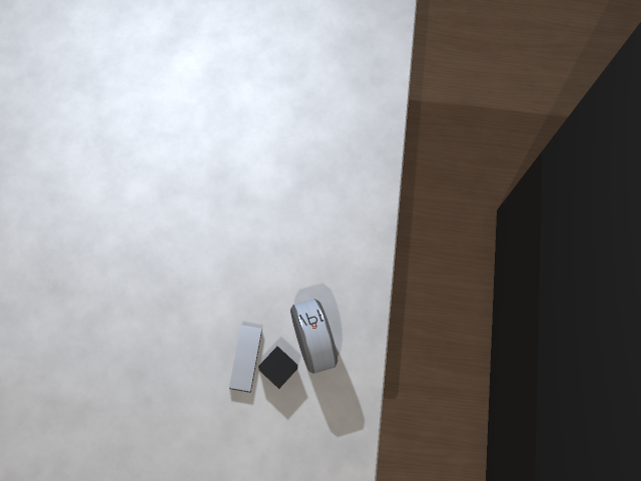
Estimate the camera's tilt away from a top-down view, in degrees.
19 degrees
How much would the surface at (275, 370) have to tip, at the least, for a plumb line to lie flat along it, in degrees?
90 degrees
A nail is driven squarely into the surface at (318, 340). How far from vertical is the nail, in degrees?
19 degrees
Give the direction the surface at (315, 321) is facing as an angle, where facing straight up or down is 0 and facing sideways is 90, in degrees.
12 degrees
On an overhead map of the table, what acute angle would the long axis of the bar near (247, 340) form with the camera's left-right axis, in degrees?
81 degrees
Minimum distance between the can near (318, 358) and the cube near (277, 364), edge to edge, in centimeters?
1.0 centimeters
